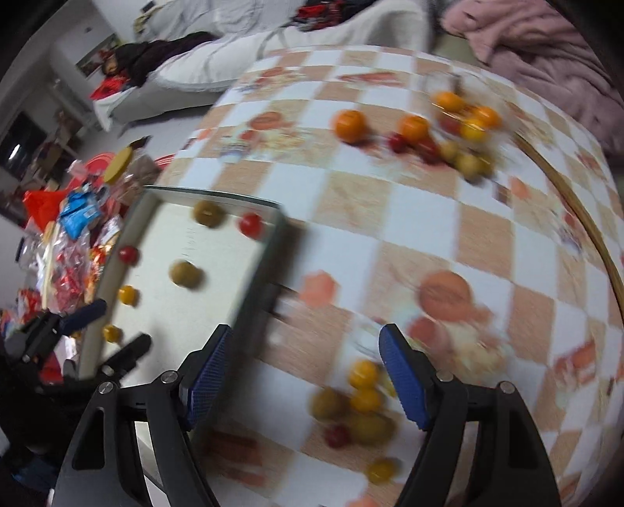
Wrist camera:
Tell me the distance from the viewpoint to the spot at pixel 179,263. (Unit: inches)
about 7.9 inches

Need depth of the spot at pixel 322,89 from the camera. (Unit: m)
about 0.283 metres

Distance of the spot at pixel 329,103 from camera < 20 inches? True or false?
true

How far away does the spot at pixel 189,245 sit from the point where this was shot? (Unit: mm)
about 232 millimetres

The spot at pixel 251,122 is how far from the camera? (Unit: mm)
about 287 millimetres

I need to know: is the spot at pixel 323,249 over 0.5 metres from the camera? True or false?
false

